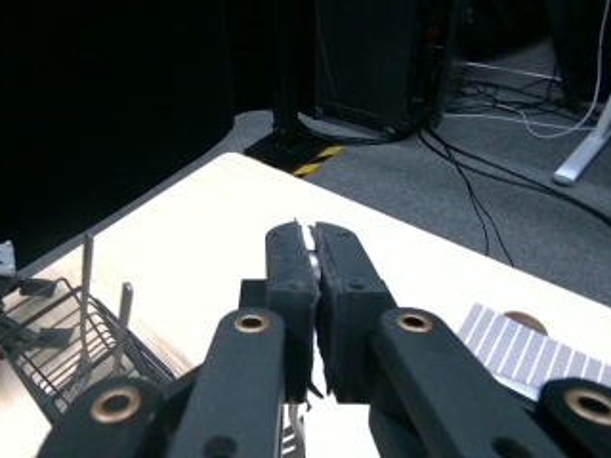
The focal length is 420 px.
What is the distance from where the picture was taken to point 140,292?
533 mm

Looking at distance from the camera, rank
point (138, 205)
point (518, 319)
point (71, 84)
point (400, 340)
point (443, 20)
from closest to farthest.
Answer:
point (400, 340) → point (518, 319) → point (71, 84) → point (138, 205) → point (443, 20)

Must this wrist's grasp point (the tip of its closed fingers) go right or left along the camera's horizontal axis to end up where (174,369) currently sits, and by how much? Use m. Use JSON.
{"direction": "left", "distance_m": 0.144}

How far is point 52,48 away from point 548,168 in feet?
5.848

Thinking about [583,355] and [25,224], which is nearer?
[583,355]

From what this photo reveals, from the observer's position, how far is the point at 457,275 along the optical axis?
531 millimetres

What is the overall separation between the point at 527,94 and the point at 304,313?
2473 millimetres

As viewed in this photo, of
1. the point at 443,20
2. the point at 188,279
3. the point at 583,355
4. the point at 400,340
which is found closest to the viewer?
the point at 400,340

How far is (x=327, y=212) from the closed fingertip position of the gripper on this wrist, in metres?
0.521

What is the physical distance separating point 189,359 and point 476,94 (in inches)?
86.00

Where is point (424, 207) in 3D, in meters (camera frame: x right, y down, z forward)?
(0.441, -0.082, 1.590)

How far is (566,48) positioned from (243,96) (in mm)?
1457

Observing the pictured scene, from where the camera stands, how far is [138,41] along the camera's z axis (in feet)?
4.172

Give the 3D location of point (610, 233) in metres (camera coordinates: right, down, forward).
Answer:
(0.997, 0.016, 1.446)

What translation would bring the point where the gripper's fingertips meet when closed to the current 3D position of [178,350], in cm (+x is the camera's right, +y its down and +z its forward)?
(-14.6, 13.4, 35.5)

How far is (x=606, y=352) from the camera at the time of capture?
17.66 inches

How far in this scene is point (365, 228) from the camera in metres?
0.604

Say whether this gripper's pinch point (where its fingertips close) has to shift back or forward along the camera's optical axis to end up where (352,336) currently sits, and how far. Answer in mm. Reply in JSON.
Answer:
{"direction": "back", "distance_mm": 34}

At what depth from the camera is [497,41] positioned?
216.4cm

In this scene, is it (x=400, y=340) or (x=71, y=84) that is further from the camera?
(x=71, y=84)

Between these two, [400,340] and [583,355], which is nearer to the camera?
[400,340]

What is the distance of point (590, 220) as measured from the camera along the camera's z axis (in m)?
1.494

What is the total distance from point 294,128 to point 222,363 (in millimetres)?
1864

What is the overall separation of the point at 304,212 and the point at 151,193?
1.120m

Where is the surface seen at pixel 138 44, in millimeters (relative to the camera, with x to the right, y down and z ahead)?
(-532, -587, 1275)

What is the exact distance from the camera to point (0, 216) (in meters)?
1.114

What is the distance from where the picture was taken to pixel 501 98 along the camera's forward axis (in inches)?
85.18
